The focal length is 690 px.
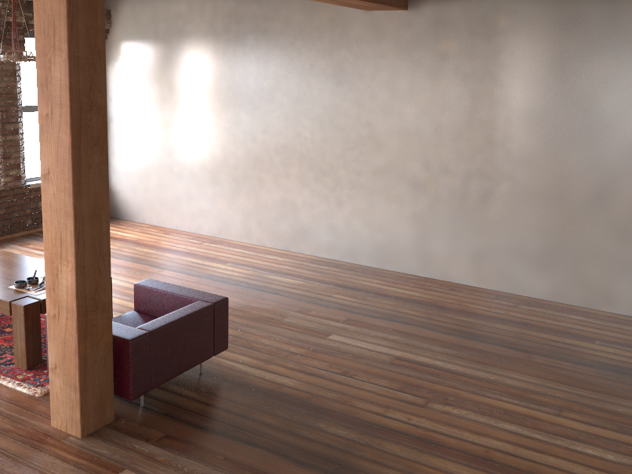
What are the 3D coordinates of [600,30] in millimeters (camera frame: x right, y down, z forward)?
(2832, -2060, 6778)

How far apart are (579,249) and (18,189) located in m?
7.18

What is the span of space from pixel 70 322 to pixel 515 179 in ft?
16.3

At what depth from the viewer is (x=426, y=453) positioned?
15.1 ft

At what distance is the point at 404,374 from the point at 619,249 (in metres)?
2.96

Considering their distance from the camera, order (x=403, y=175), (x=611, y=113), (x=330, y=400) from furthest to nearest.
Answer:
1. (x=403, y=175)
2. (x=611, y=113)
3. (x=330, y=400)

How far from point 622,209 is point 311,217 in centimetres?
371

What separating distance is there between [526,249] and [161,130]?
212 inches

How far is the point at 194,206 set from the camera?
32.5ft

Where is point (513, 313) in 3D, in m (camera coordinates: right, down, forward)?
(2.02, 0.78, 7.17)

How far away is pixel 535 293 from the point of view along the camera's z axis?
7662mm

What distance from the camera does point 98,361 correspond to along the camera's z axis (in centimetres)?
464

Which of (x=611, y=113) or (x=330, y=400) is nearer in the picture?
(x=330, y=400)

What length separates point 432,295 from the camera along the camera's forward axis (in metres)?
7.64

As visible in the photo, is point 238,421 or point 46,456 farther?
point 238,421

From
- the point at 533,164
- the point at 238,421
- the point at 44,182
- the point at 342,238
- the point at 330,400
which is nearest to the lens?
the point at 44,182

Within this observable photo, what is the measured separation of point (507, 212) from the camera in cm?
763

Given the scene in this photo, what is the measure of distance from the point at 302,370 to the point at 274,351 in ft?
1.48

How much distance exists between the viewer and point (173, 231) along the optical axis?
10058mm

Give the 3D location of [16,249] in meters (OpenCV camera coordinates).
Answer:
(-3.82, 0.16, 8.90)

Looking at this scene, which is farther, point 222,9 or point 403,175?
point 222,9

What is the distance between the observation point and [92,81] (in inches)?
166

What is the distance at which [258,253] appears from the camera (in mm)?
9069
